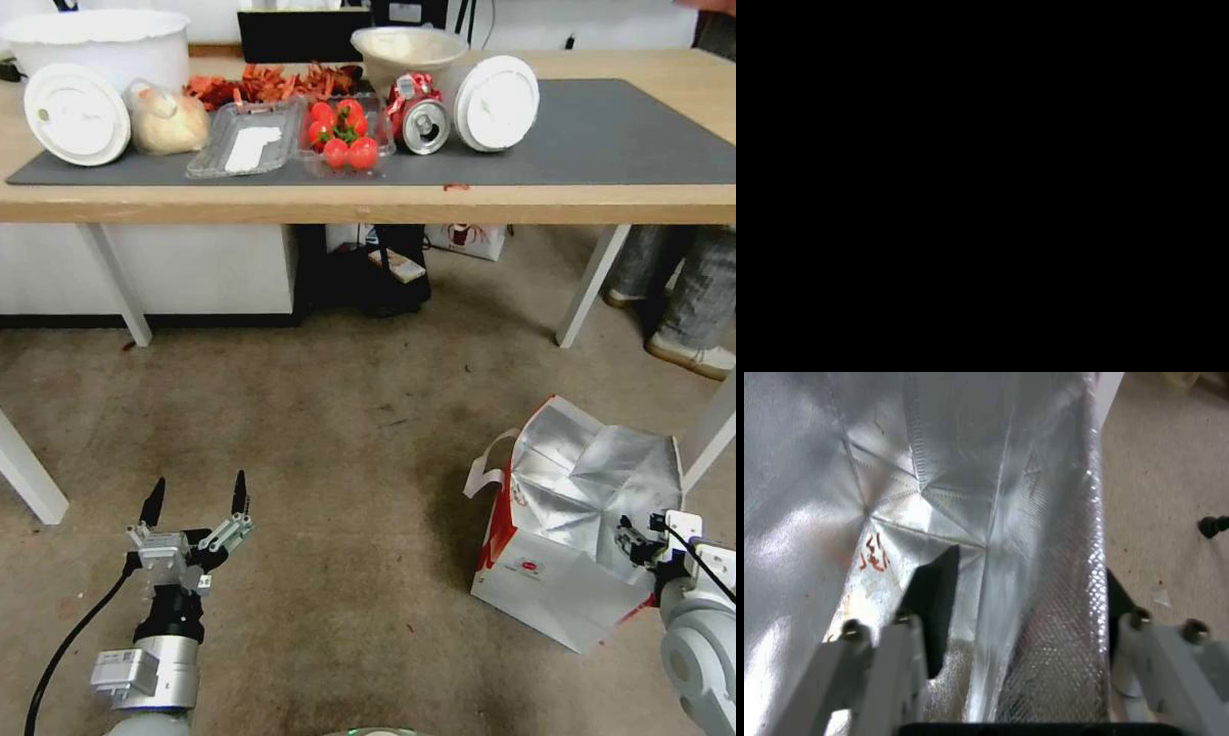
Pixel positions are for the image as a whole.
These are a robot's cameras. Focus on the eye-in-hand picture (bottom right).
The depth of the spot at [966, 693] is 11.2 in.
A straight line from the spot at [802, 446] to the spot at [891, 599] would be 6.4 in long.
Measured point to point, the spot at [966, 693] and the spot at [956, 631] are 2.2 in apart.
